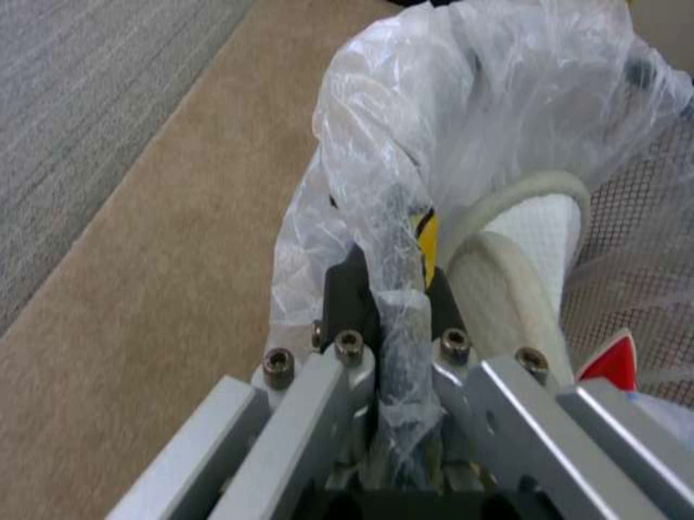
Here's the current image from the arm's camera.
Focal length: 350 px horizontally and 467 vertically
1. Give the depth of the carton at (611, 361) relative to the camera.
18.6 cm
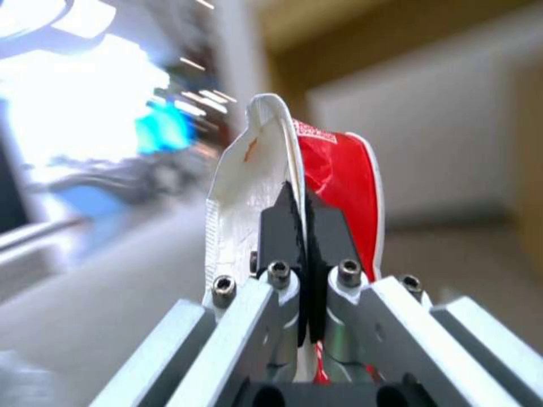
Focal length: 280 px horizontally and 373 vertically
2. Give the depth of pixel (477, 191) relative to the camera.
114.6 cm
